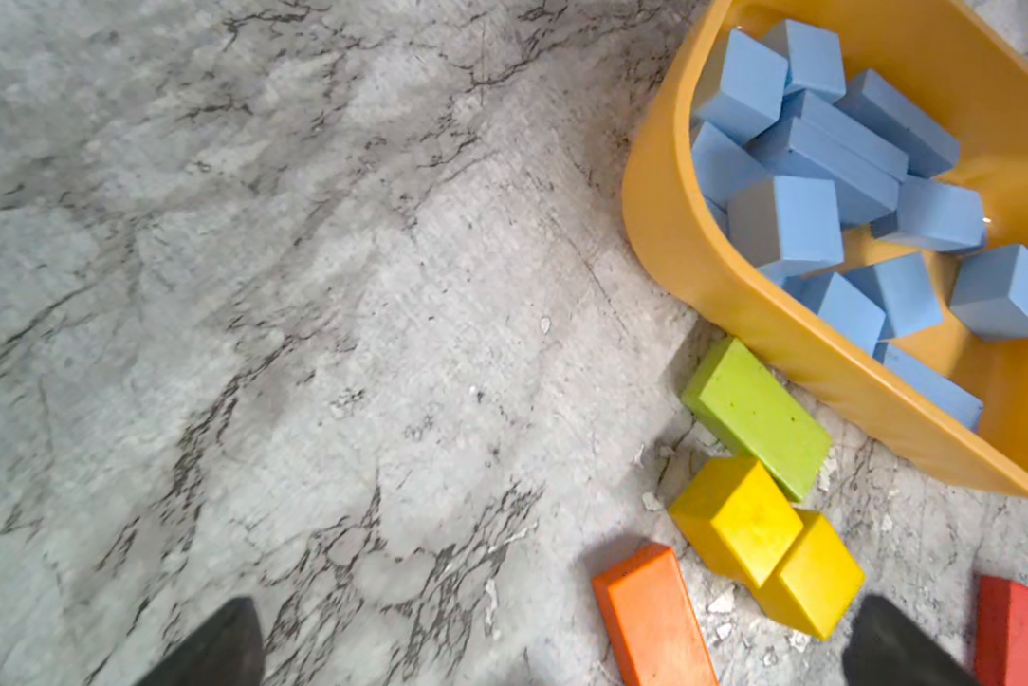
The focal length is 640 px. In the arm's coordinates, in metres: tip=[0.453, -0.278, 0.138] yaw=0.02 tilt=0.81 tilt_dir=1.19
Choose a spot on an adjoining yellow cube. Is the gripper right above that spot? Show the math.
Adjoining yellow cube: at (737, 518)
Where the gripper would land: (406, 530)
Gap right in the image ≈ 0.105 m
Gap up in the image ≈ 0.002 m
Image right, in the arm's axes = (cos(yaw), sin(yaw)) = (cos(0.02), sin(0.02)) = (1.000, 0.020)
Image up, in the arm's axes = (-sin(yaw), cos(yaw)) = (-0.020, 1.000)
Move = gap right × image right + gap up × image up = 0.105 × (1.000, 0.020) + 0.002 × (-0.020, 1.000) = (0.105, 0.004) m
Goal = tip + move = (0.453, -0.278) + (0.105, 0.004) = (0.558, -0.274) m
Distance to move = √(0.105² + 0.004²) = 0.105 m
Lined up (within 0.02 m)? 0.105 ≥ 0.02, so no
